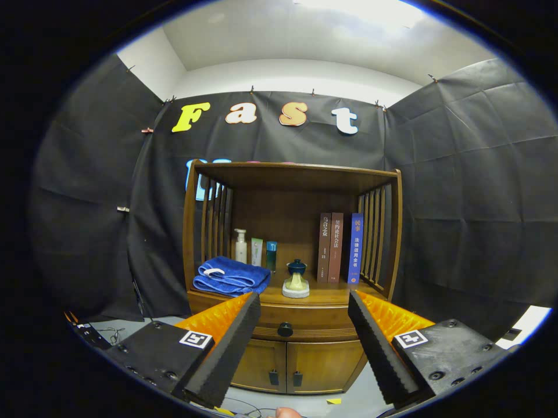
[INFO] distance from camera to the spot at pixel (x=418, y=231) (m): 0.818
[INFO] estimated depth of the spot at pixel (x=209, y=198) (m): 0.616
[INFO] larger camera distance the spot at pixel (x=206, y=192) or the spot at pixel (x=327, y=75): spot at pixel (x=327, y=75)
[INFO] depth reading for the spot at pixel (x=435, y=284) (m): 0.630
[INFO] the spot at pixel (x=245, y=101) depth estimate (m): 1.242
[INFO] the spot at pixel (x=244, y=84) camera distance (m): 1.297
